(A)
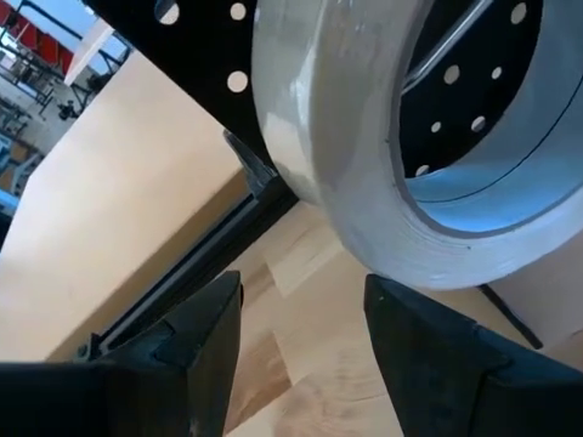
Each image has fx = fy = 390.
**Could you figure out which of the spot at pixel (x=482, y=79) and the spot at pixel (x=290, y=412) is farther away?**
the spot at pixel (x=290, y=412)

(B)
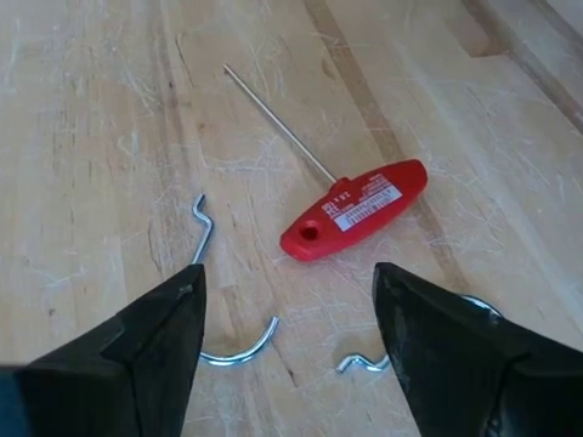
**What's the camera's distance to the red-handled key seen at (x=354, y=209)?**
0.169 m

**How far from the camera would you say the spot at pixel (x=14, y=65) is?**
0.203 m

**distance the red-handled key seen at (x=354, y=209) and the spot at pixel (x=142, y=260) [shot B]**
0.091 m

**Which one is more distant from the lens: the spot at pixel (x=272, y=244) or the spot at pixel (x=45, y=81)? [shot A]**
the spot at pixel (x=45, y=81)

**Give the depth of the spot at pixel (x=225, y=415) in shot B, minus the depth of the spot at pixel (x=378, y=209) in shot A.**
0.037 m

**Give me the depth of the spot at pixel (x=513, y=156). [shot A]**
0.136 m

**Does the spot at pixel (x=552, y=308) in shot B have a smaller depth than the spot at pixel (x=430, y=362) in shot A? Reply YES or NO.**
NO

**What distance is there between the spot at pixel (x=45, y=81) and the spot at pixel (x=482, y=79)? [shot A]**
4.222 m

